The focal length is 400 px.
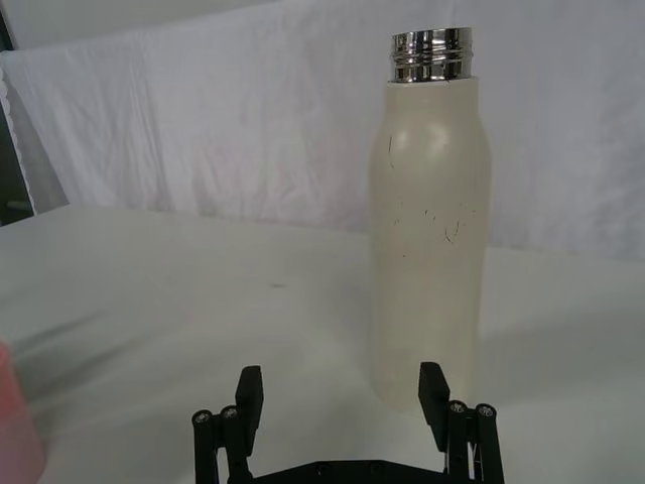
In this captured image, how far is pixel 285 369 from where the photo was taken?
1.082ft

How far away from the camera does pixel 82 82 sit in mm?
762

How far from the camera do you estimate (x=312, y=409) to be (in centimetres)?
28.7

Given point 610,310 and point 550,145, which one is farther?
point 550,145

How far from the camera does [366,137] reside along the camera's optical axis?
0.564m

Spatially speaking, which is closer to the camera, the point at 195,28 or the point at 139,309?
the point at 139,309

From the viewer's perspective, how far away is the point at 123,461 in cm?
26.0

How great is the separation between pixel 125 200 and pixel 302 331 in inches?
25.57

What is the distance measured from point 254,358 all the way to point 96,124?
687 mm

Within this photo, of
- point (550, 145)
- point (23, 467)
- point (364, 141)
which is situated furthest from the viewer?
point (364, 141)

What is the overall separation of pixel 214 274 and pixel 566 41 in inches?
19.10

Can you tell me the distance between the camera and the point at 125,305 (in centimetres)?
46.0

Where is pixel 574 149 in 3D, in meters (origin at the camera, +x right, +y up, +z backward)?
(0.292, 0.116, -0.462)

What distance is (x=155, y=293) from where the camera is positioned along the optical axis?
1.569ft

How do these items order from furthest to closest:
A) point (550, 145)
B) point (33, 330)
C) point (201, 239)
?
point (201, 239) → point (550, 145) → point (33, 330)

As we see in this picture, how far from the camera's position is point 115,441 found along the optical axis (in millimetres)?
277

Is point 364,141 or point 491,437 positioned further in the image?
point 364,141

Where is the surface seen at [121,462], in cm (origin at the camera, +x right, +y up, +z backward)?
(-13.5, -14.1, -25.9)

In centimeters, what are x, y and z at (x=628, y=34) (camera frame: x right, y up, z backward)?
(30.8, 21.8, -40.3)

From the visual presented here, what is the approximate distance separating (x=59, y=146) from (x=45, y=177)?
0.359 feet

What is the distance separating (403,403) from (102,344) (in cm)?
29.9

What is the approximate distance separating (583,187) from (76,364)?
1.909 feet

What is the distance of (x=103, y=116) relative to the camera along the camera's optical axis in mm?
772
